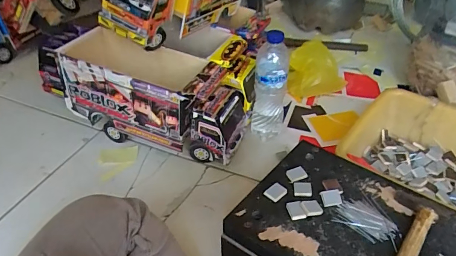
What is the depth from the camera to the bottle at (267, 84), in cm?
73.5
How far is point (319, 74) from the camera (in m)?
0.859
